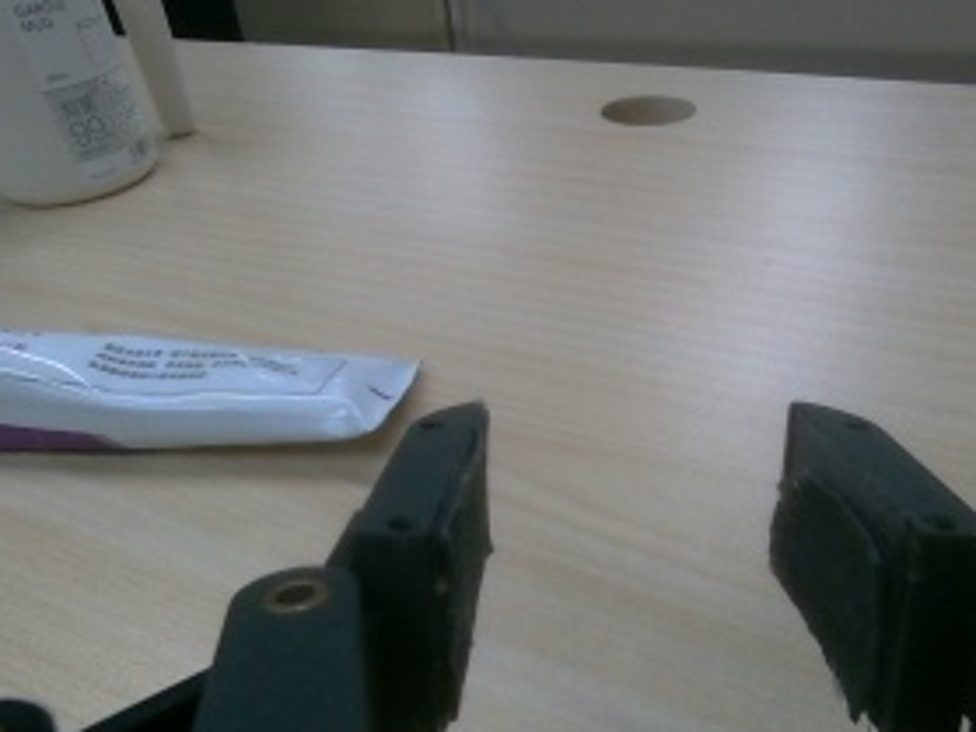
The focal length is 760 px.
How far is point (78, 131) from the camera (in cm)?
32.0
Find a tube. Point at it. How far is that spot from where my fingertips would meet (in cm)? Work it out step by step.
Where the fingertips would meet: at (625, 454), depth ≈ 11.2 cm
Tube: at (89, 387), depth ≈ 18.9 cm
Forward = object depth - fingertip depth = 18.9 - 11.2 = 7.7 cm
Right of the fingertips ≈ -12.8 cm
Down from the fingertips ≈ -1.2 cm
Straight-line distance = √(forward² + right² + down²) = √(7.7² + (-12.8)² + (-1.2)²) = 15.0 cm
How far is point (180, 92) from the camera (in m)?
0.387
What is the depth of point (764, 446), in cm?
19.0
